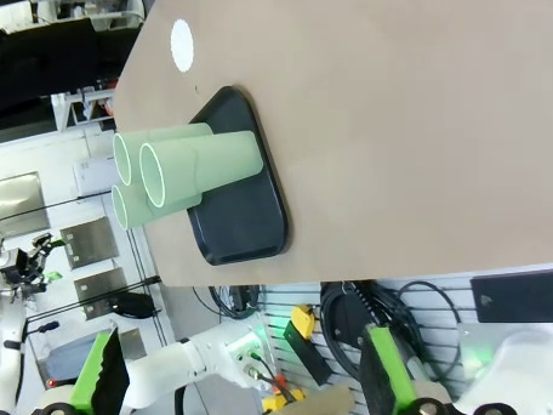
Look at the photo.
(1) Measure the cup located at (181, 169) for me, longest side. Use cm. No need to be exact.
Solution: 17 cm
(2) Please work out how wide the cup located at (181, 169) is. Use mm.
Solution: 71 mm
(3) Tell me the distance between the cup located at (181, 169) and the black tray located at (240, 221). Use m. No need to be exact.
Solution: 0.21 m
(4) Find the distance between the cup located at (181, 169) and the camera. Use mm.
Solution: 547 mm
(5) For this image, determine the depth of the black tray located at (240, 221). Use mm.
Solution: 729 mm
